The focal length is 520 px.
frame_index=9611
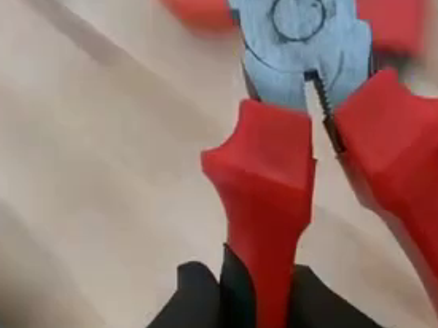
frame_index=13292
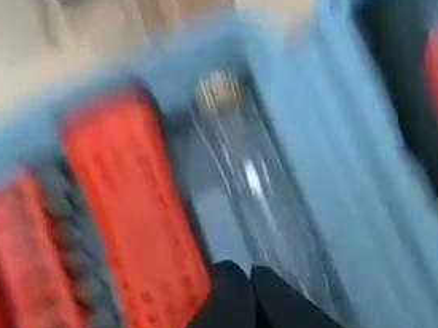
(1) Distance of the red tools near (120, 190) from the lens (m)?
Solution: 0.121 m
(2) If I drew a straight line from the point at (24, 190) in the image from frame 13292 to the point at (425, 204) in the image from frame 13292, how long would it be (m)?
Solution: 0.095 m
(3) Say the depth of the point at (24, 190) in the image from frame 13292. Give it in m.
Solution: 0.131 m
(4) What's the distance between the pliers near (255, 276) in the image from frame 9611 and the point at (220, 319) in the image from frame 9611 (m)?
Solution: 0.010 m
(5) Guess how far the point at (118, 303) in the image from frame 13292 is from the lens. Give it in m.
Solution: 0.117 m
